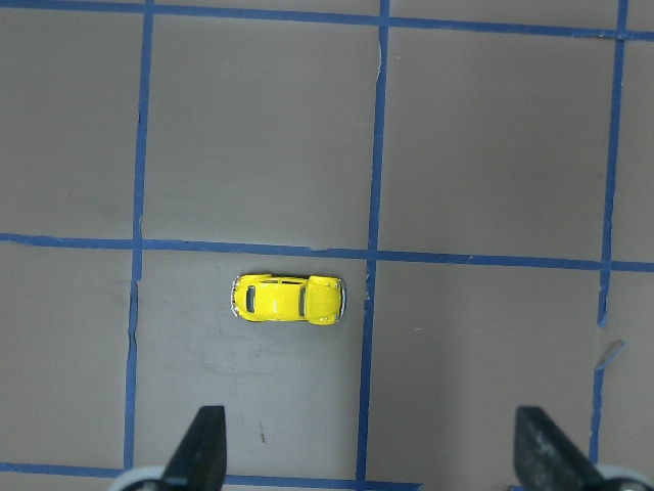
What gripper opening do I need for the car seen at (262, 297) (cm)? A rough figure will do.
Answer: Maybe 4 cm.
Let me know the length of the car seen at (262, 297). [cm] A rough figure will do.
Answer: Probably 12 cm.
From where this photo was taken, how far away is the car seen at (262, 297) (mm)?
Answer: Roughly 462 mm from the viewpoint.
